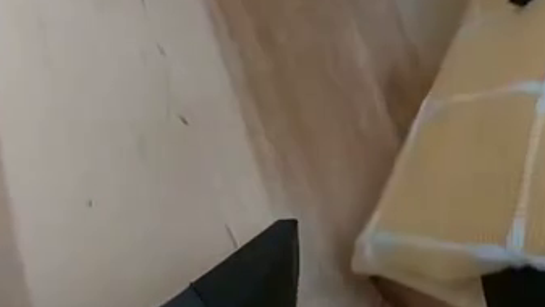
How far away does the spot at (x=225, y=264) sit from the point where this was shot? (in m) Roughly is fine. About 0.08 m.
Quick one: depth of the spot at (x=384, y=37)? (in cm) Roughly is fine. About 14 cm.
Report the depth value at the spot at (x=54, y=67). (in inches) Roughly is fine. About 5 in.
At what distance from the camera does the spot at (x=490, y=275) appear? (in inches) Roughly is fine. About 4 in.
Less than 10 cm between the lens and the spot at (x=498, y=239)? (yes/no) Yes.
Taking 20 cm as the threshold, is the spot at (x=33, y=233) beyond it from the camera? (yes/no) No.
